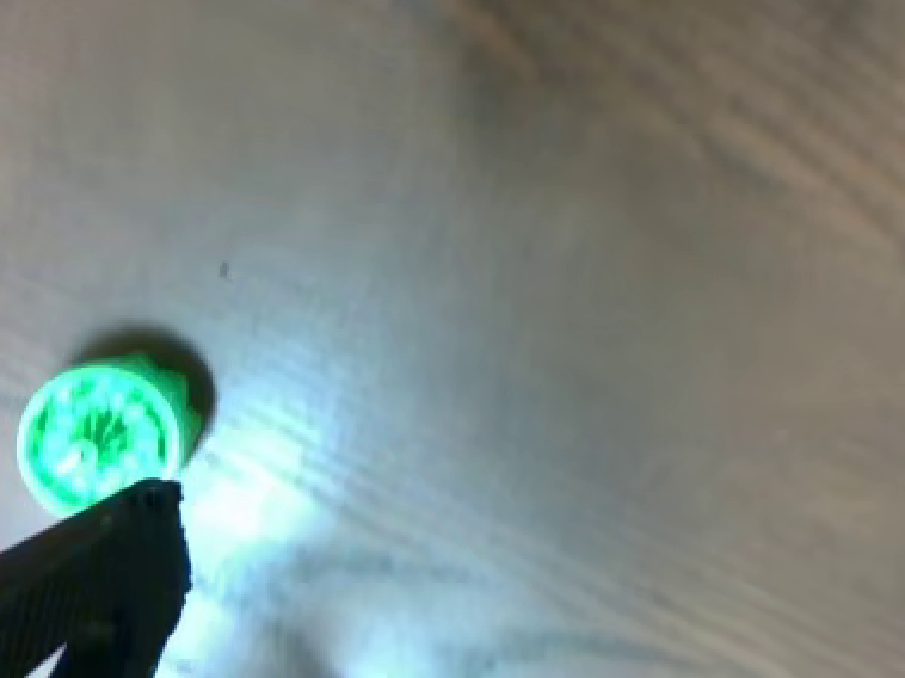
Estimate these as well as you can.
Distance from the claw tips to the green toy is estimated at 0.215 metres.
